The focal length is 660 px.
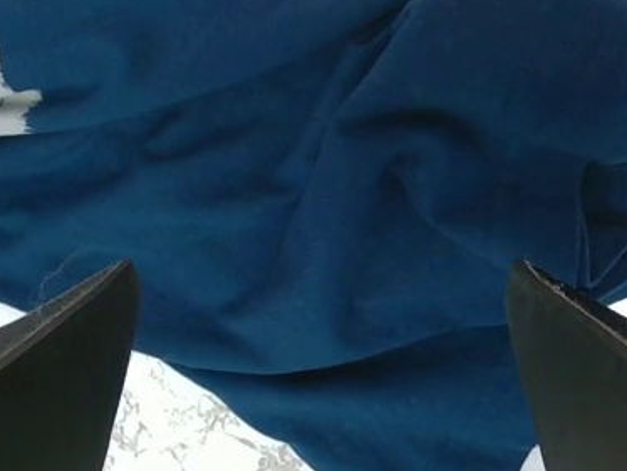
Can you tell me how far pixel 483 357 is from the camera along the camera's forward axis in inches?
8.97

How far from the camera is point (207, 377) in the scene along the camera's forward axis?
10.12 inches

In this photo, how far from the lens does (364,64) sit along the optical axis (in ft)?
0.664

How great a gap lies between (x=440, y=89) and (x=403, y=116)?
0.53 inches

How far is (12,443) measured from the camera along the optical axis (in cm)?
9.4

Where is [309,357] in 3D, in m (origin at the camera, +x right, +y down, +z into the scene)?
(-0.001, 0.042, 0.233)

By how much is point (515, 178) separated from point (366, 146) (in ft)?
0.149

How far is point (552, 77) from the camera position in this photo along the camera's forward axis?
178 millimetres

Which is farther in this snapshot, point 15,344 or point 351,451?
point 351,451

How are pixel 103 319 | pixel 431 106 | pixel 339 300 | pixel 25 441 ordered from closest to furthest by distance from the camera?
pixel 25 441
pixel 103 319
pixel 431 106
pixel 339 300

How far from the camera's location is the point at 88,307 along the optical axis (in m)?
0.122

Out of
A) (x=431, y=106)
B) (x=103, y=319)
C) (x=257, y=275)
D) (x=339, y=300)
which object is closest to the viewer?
(x=103, y=319)

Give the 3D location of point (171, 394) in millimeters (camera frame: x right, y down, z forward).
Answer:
(-60, 67, 284)

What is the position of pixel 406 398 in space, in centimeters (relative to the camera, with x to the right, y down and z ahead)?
(3.3, 5.7, 23.5)

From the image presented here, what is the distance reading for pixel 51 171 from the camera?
0.835ft

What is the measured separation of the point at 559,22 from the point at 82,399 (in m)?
0.151

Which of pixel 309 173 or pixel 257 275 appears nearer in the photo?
pixel 309 173

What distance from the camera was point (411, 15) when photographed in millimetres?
185

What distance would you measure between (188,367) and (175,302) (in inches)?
1.02

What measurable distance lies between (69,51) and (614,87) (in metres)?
0.176

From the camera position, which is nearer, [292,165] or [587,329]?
[587,329]

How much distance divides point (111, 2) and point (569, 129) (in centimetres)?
15.8

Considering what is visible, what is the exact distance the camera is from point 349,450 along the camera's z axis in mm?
255
